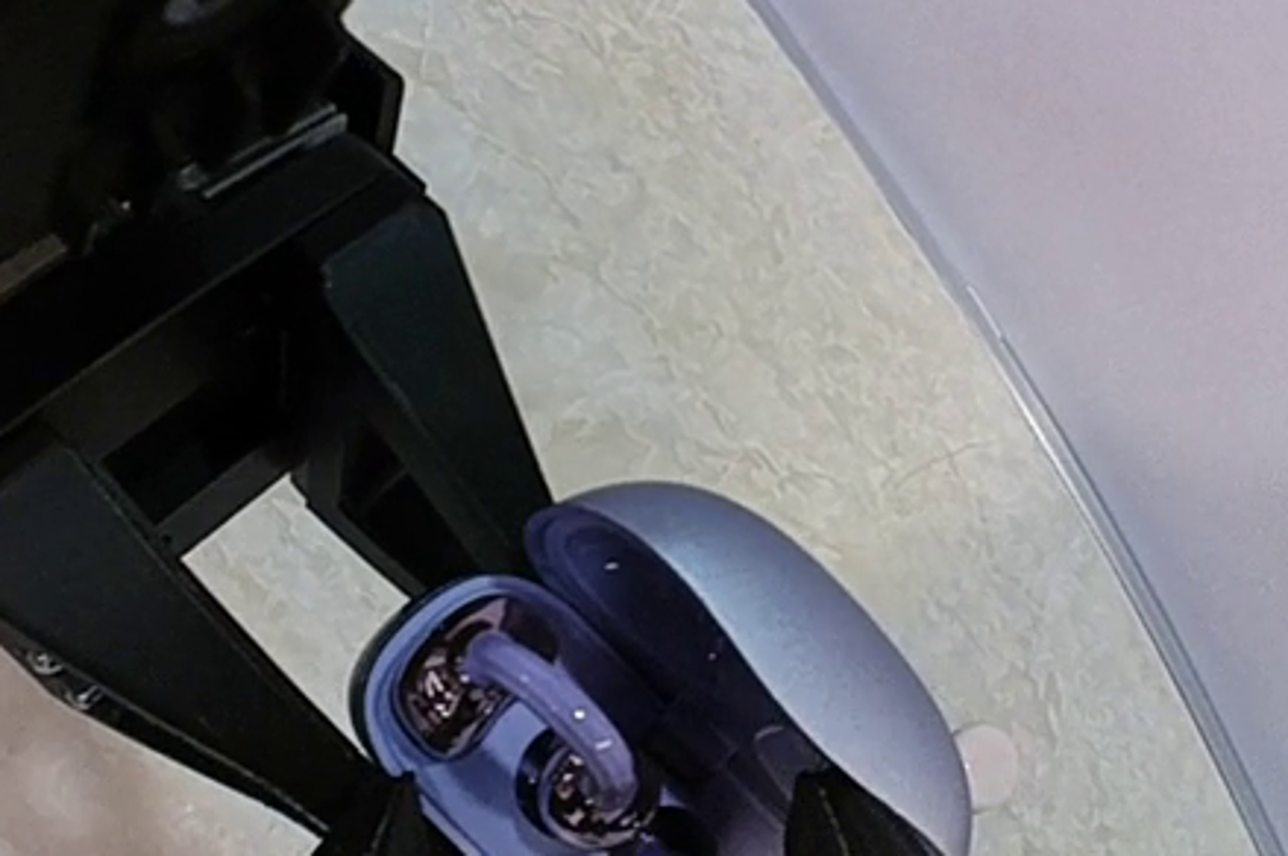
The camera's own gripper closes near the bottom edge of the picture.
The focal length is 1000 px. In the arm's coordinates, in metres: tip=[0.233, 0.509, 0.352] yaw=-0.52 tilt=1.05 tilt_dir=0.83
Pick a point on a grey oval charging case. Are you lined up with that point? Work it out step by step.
Grey oval charging case: pixel (723, 649)
Spot straight below the gripper: (605, 822)
Gap right in the picture ≈ 0.006 m
Gap up in the picture ≈ 0.015 m
Picture right, in the arm's axes = (cos(yaw), sin(yaw)) = (cos(-0.52), sin(-0.52)) = (0.868, -0.497)
Picture up, in the arm's axes = (-sin(yaw), cos(yaw)) = (0.497, 0.868)
Move = gap right × picture right + gap up × picture up = 0.006 × (0.868, -0.497) + 0.015 × (0.497, 0.868) = (0.013, 0.010) m
Goal = tip + move = (0.233, 0.509) + (0.013, 0.010) = (0.246, 0.519) m
Distance to move = √(0.013² + 0.010²) = 0.016 m
Lined up (within 0.02 m)? 0.016 < 0.02, so yes
